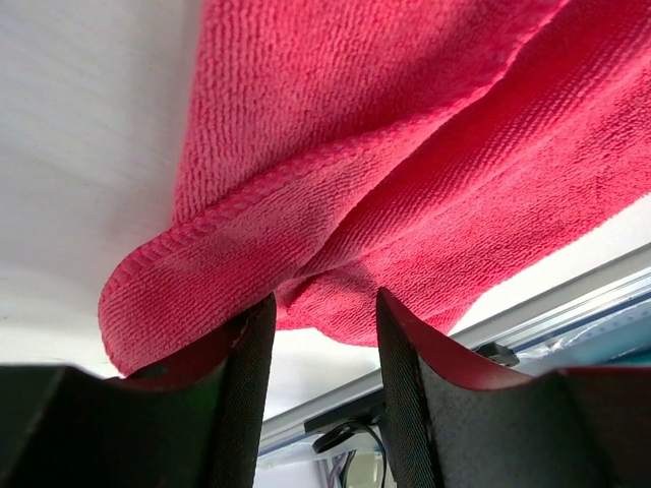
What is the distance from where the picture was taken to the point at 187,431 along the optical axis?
0.058 meters

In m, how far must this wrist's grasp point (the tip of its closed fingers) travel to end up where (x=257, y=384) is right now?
0.048

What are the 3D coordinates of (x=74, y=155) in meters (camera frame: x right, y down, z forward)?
(-0.054, -0.019, 0.084)

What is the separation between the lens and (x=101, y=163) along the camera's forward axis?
0.087m

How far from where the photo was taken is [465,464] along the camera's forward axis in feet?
0.197

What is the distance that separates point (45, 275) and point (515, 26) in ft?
0.443

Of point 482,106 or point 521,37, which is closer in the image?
point 521,37

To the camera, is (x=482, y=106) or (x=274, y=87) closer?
(x=274, y=87)

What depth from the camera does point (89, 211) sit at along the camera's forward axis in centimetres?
9.8

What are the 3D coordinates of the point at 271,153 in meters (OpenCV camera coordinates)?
(-0.013, -0.021, 0.090)

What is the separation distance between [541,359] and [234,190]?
0.390 metres

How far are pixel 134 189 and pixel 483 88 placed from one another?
0.082 meters

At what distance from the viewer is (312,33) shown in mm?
73

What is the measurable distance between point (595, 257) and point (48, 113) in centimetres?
24.1

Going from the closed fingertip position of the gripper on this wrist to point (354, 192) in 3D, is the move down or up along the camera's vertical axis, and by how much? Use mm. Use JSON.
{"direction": "up", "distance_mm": 31}

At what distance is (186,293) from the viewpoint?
110mm

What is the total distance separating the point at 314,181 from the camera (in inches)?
3.65

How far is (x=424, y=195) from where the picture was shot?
0.356 feet

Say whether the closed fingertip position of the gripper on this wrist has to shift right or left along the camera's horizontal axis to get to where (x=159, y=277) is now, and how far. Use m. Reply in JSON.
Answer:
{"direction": "left", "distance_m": 0.043}

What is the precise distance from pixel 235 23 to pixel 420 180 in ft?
0.198

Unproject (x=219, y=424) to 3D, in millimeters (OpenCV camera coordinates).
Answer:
(-20, 33, 73)

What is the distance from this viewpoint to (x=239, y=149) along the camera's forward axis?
0.286ft

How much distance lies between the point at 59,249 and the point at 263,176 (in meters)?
0.062

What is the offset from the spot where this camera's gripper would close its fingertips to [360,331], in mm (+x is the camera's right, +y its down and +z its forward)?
(15, 18, 13)
